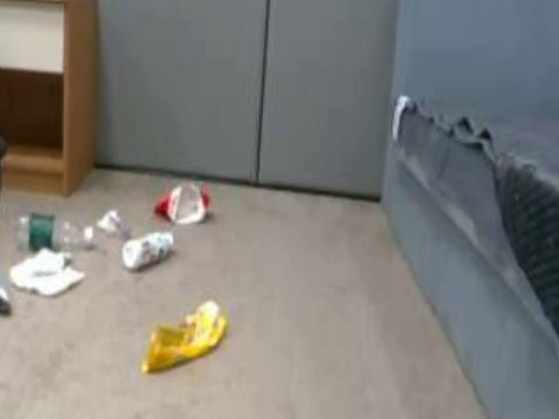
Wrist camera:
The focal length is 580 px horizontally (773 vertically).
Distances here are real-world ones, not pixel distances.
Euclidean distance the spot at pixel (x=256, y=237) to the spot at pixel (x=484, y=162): 69 cm
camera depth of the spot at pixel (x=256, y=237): 148 cm
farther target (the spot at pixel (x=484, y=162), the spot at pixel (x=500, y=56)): the spot at pixel (x=500, y=56)
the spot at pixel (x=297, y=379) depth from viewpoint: 94 cm
